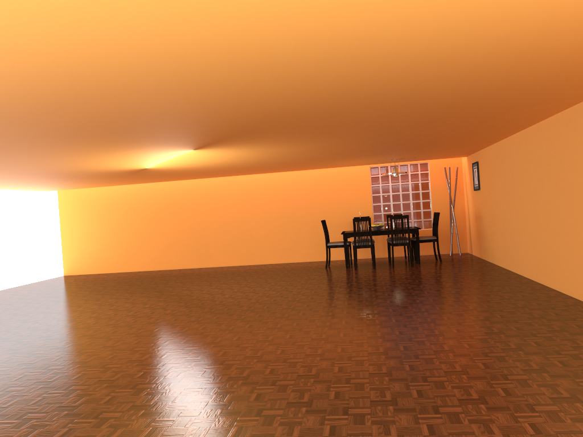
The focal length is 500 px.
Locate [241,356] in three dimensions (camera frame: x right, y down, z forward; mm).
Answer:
(-343, 951, 3479)

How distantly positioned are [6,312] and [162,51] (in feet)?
17.2

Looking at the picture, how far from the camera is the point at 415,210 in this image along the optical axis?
9.36 meters

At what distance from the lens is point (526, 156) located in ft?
18.6

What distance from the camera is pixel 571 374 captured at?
269cm

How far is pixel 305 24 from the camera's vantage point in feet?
6.64

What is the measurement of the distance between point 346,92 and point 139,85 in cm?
129

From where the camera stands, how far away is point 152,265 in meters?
10.1

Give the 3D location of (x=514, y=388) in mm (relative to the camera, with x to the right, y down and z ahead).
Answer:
(1129, 858, 2550)

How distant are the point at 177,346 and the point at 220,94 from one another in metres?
1.97

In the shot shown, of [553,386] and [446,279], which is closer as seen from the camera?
[553,386]

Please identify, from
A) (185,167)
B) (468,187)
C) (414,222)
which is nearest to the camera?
(185,167)

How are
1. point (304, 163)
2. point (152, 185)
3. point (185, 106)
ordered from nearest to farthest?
point (185, 106) → point (304, 163) → point (152, 185)

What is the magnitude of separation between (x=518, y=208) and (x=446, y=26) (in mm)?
4504

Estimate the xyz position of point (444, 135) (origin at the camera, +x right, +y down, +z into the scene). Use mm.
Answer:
(1746, -943, 5745)

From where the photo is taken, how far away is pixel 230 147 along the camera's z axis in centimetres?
543

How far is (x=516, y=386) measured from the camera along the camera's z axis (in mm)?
2579

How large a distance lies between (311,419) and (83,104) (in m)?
2.26

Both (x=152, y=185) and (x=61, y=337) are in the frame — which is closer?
(x=61, y=337)

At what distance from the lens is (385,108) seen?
3.88m

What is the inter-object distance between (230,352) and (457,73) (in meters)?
2.38

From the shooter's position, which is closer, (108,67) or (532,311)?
(108,67)

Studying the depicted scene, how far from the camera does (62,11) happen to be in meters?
1.74
